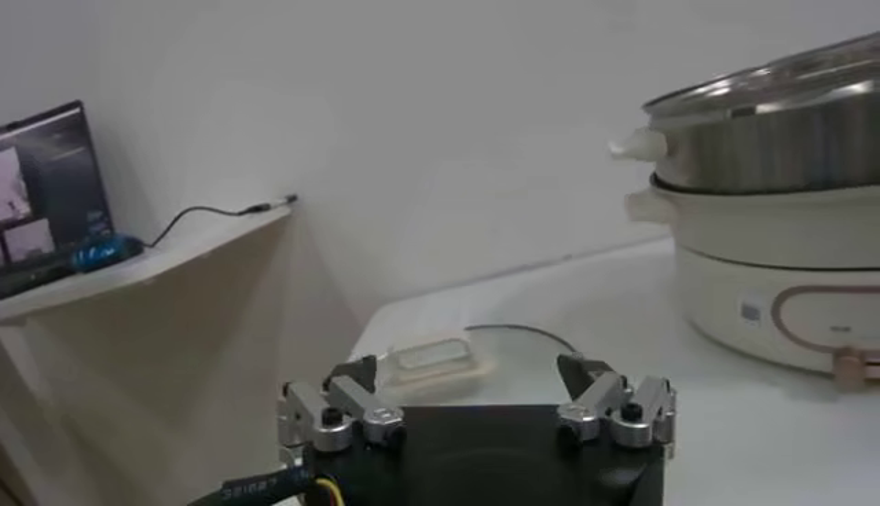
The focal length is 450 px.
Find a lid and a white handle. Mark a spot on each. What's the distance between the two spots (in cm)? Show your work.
Lid: pixel (832, 73), depth ≈ 26.1 cm
White handle: pixel (642, 146), depth ≈ 38.9 cm
Offset in the image plane ≈ 5.6 cm
Depth offset = 38.9 − 26.1 = 12.8 cm
Distance = √(offset in the image plane² + depth offset²) = √(5.6² + 12.8²) = 14.0 cm
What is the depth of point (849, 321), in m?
0.30
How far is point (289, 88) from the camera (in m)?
0.70
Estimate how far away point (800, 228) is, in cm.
29.8
